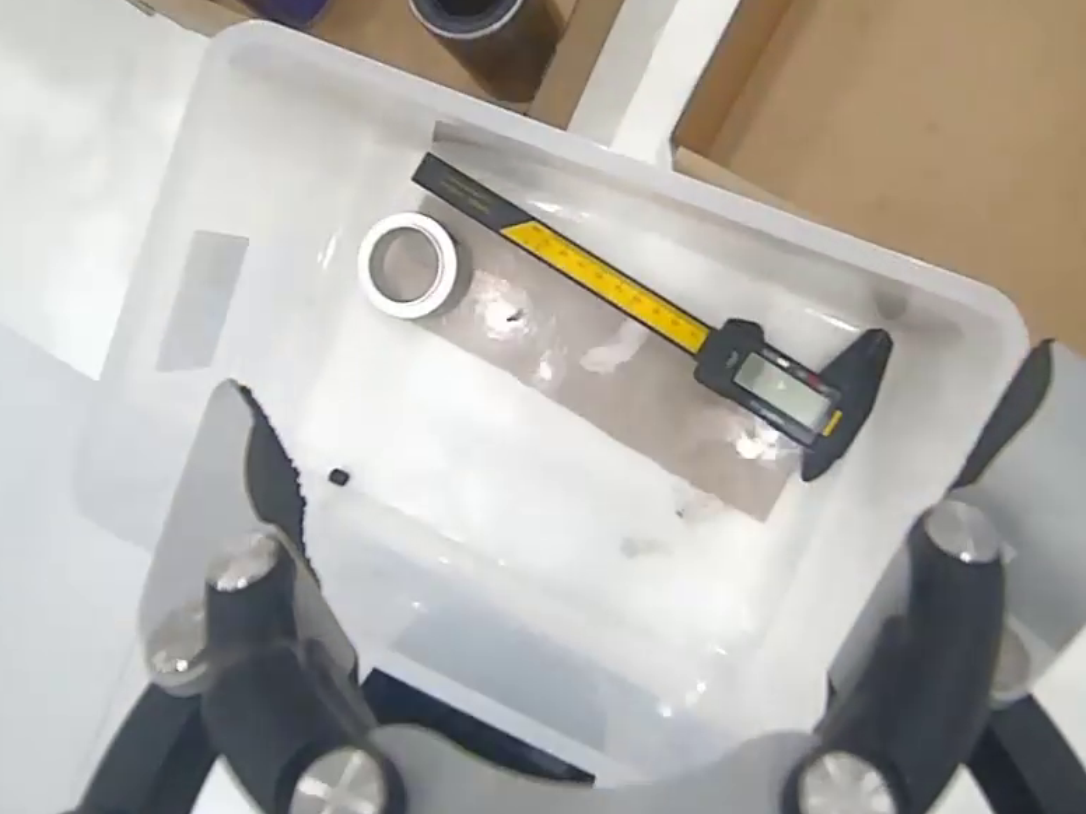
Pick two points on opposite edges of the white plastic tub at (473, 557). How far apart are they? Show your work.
Real size ≈ 19.7 cm
Edge pixels: (436, 692), (630, 163)
Apparent size = √((630 − 436)² + (692 − 163)²) = 563 px
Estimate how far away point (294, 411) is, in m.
0.337
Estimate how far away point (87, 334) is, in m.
0.353
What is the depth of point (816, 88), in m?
0.298
